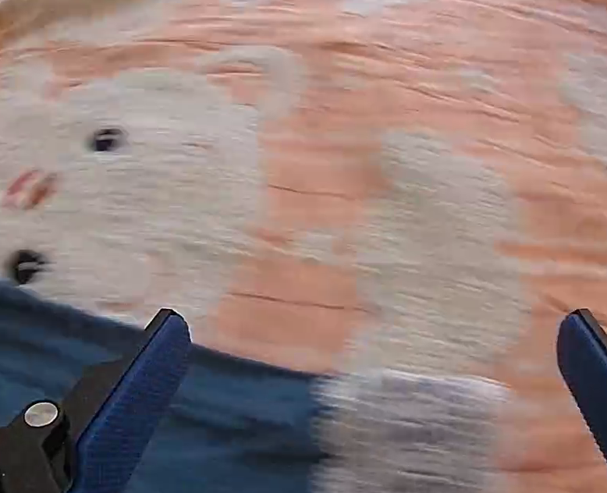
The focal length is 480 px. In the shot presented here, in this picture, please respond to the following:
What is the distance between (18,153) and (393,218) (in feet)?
0.996

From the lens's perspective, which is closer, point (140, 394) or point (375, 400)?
point (140, 394)

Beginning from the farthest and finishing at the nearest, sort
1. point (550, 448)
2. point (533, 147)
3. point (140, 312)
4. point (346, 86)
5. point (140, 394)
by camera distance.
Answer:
point (346, 86)
point (533, 147)
point (140, 312)
point (550, 448)
point (140, 394)

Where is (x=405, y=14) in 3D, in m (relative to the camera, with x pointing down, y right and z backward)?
(-0.209, 0.089, -0.391)

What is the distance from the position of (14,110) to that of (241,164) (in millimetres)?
261

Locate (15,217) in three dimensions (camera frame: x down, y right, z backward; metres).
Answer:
(-0.014, -0.204, -0.296)

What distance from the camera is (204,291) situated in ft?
0.814

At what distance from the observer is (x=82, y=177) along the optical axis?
0.311 meters

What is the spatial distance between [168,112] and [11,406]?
9.27 inches

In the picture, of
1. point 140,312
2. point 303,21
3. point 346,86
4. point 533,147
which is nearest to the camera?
point 140,312

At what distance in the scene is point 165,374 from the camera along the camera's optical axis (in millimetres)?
103

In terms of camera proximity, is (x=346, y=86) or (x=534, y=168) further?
(x=346, y=86)

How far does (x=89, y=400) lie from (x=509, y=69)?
1.183 ft

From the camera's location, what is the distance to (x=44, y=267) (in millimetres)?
265

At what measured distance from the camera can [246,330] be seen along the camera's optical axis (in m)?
0.232

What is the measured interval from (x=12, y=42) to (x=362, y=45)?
0.427m

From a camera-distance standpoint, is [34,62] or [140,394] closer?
[140,394]

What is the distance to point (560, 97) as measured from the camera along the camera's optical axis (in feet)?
0.996

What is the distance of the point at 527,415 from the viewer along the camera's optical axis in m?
0.180

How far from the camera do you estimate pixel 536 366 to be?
0.194 meters

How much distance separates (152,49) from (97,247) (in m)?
0.222

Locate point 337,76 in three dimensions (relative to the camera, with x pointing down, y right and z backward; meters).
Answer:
(-0.127, 0.024, -0.345)

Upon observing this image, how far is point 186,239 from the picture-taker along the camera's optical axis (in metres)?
0.270
